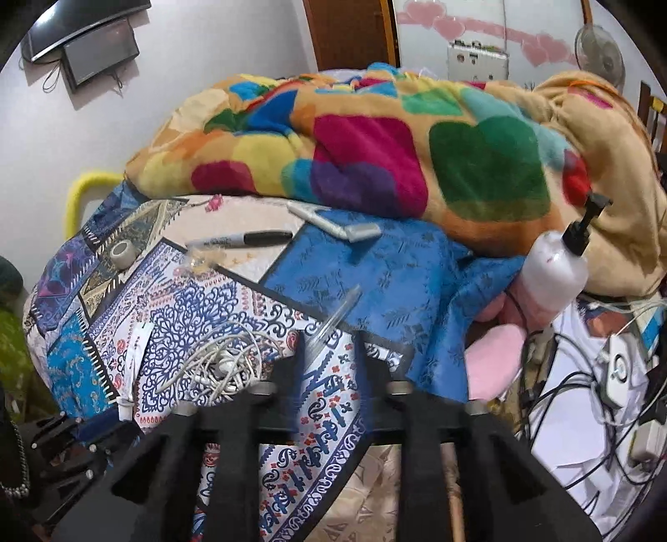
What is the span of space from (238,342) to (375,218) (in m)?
0.166

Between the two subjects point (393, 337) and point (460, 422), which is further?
point (393, 337)

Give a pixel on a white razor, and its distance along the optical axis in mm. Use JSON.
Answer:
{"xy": [338, 227], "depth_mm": 228}

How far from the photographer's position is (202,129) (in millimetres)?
461

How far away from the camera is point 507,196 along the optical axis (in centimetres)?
21.4

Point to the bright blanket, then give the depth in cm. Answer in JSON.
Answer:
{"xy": [375, 146], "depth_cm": 26.9}

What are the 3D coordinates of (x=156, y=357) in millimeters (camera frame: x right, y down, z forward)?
(-153, 74, 187)

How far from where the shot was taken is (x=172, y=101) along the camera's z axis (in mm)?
1034

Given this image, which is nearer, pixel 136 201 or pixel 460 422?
pixel 460 422

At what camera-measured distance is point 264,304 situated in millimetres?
202

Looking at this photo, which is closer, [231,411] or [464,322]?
[231,411]

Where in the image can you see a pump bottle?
(555, 271)

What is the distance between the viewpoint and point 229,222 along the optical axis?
0.281 m

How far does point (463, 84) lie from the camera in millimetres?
260

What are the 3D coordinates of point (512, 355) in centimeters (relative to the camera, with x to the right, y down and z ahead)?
(18.0, 7.6, 19.1)

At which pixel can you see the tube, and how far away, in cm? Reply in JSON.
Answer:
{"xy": [136, 355], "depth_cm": 19.1}

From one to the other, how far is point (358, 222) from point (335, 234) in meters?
0.028

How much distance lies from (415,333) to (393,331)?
0.050ft

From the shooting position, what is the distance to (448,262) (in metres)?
0.203

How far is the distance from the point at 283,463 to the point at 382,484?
0.203 feet

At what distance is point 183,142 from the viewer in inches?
16.96
